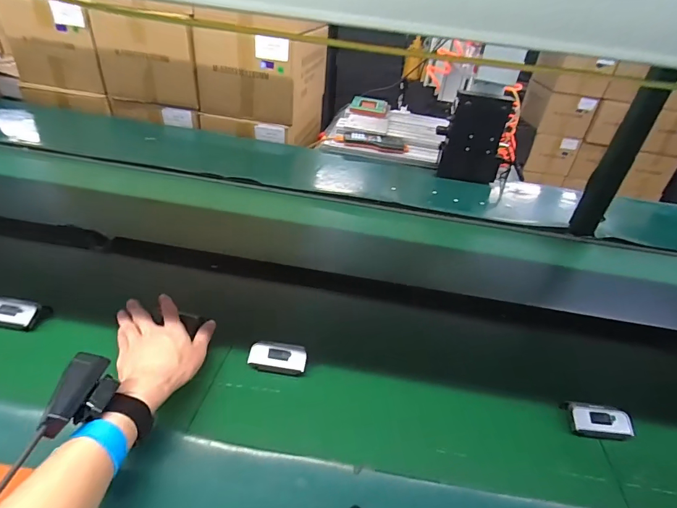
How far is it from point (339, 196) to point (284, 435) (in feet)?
1.987

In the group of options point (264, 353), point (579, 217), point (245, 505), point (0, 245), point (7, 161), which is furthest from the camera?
point (7, 161)

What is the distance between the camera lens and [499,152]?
114.7 centimetres

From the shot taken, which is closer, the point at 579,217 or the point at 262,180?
the point at 579,217

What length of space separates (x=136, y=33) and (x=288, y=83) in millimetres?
462

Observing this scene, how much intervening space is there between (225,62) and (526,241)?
1070 mm

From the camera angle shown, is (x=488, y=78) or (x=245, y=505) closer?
(x=245, y=505)

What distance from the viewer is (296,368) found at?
0.511 m

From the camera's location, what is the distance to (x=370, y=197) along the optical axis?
1.007 meters

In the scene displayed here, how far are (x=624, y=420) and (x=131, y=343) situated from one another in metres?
0.636

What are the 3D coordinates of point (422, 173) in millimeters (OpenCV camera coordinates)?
(273, -258, 1217)

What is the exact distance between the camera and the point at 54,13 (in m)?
1.171

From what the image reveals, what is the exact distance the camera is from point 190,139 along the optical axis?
1366 mm

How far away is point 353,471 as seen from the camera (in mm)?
411

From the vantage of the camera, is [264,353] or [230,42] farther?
[230,42]

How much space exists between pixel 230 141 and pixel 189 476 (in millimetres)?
1156

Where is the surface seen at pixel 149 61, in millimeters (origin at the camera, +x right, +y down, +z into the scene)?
(-590, -605, 1223)

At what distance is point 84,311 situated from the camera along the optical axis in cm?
70.5

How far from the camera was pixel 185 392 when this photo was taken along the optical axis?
0.484 m

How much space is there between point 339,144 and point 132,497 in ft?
3.591

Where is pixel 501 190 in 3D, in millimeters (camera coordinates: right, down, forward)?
(553, -215, 1267)

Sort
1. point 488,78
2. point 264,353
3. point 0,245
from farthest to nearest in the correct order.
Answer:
1. point 488,78
2. point 0,245
3. point 264,353

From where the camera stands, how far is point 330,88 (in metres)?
2.632
